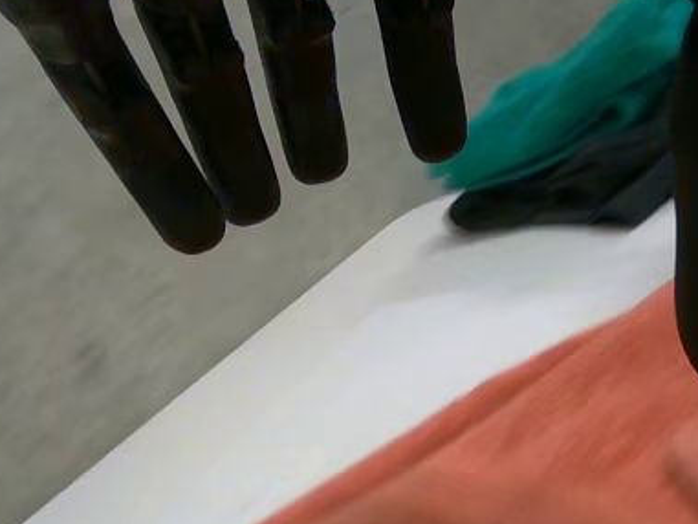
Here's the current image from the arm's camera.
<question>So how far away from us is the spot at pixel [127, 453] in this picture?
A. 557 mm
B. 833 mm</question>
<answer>A</answer>
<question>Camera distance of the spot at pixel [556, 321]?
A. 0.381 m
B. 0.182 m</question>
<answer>A</answer>
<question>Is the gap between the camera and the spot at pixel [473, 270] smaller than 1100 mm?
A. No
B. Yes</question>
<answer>B</answer>
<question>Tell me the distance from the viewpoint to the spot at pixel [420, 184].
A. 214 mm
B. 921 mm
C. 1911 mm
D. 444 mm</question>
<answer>B</answer>
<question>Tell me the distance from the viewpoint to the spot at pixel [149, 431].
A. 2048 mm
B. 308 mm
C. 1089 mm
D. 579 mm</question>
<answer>D</answer>
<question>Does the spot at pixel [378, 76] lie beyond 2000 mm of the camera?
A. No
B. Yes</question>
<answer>A</answer>
